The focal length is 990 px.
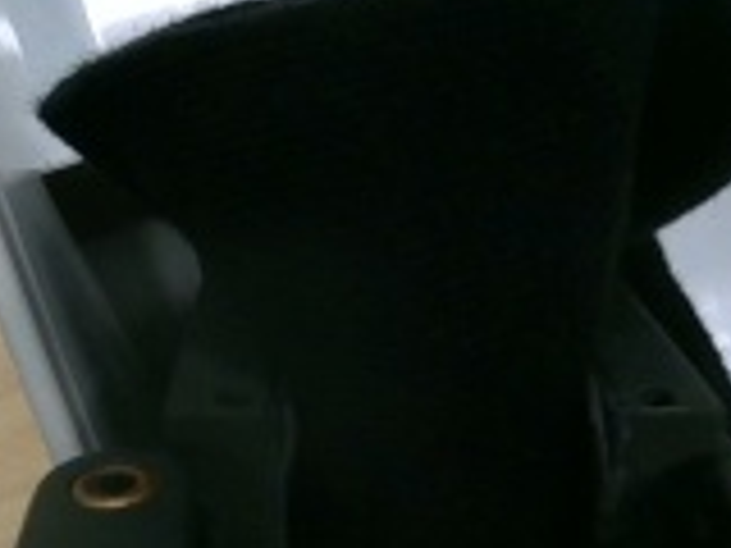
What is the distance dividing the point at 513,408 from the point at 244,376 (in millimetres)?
22

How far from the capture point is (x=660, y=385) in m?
0.080

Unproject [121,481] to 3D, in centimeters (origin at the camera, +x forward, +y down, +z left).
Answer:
(7.3, 1.6, 1.8)

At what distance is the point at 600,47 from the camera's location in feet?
0.223

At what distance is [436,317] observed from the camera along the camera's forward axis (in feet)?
0.253

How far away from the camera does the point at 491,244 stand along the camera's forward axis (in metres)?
0.074

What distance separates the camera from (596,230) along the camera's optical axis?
7.6 centimetres

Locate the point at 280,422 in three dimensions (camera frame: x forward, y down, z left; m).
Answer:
(0.079, 0.012, 0.007)

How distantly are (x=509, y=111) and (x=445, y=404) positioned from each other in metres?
0.025

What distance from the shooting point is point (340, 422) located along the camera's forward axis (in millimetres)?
81

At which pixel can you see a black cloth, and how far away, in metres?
[436,239], 0.074 metres

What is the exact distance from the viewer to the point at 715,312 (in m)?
0.176

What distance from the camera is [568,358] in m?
0.081
